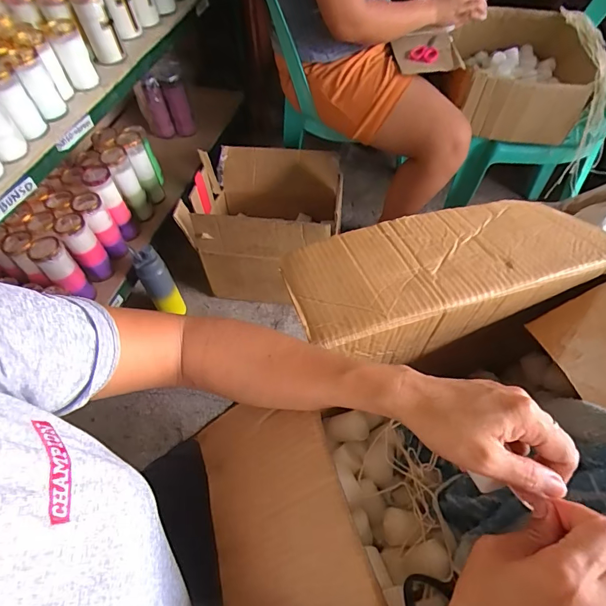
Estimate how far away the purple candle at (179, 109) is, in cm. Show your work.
Opposite edges: (169, 76), (189, 136)
Actual size ≈ 22.8 cm
Size in pixels = sqrt((189 - 169)^2 + (136 - 76)^2) = 63 px
Focal length ≈ 410 px
Distance = focal length * actual size / size in pixels = 410 * 22.8 / 63 = 148.4 cm
